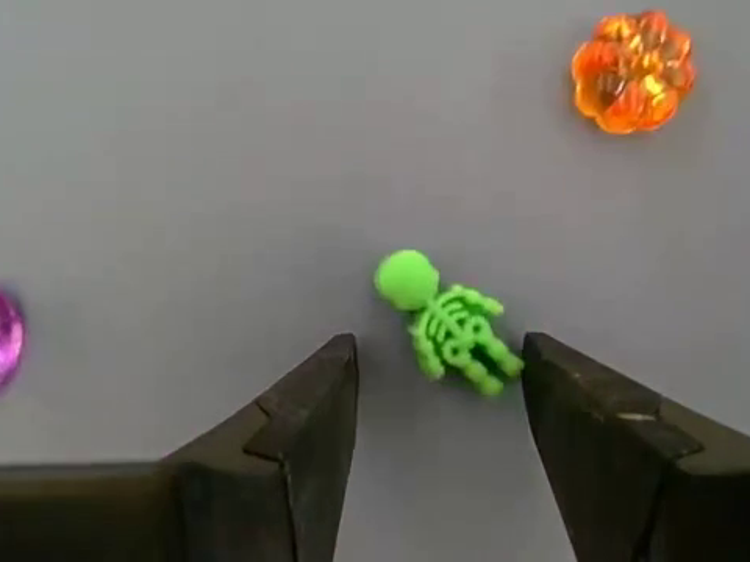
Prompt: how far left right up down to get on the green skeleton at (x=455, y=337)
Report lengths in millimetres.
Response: Right: 3mm / up: 7mm

